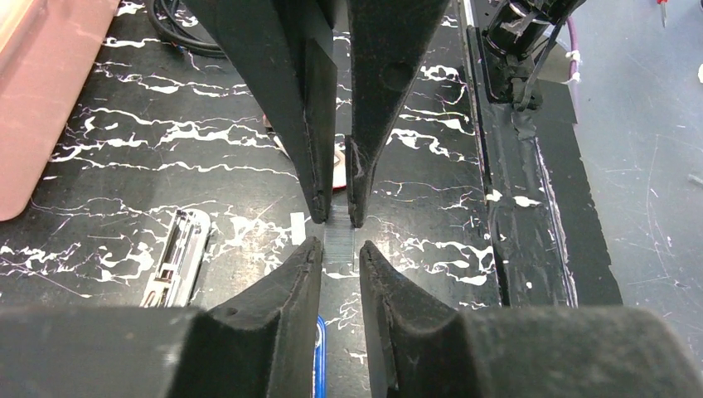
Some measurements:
With the spot at pixel (174, 128) set to zero depth, the spot at pixel (434, 109) sits at 6 cm.
The distance from the spot at pixel (174, 128) to the spot at pixel (20, 33) is 13 cm.
Judging by eye, the spot at pixel (493, 123) is 42 cm from the camera.
The depth of the spot at pixel (482, 170) is 39 cm.
Seen from the camera, the spot at pixel (599, 171) lies at a depth of 41 cm.
The image puts the spot at pixel (20, 33) at a depth of 25 cm.
